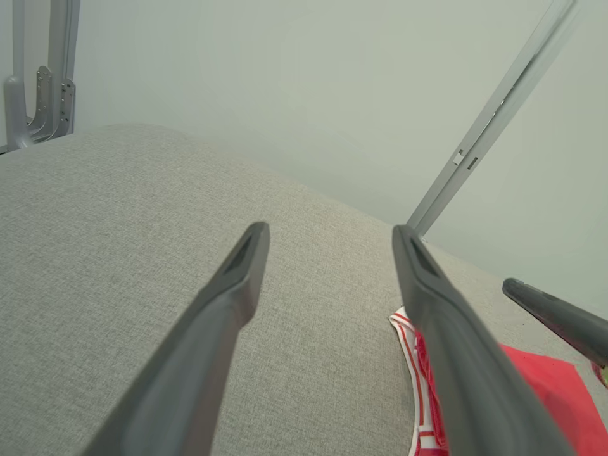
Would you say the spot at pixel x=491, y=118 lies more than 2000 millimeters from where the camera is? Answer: no
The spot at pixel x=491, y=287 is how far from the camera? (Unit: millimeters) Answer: roughly 476 millimeters
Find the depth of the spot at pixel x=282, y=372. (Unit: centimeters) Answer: roughly 23.8 centimeters
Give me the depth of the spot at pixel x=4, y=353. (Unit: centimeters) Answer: roughly 18.7 centimeters
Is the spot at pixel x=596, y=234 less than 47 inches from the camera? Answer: yes
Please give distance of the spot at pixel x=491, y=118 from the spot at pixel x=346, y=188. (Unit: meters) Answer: roughly 0.375 meters
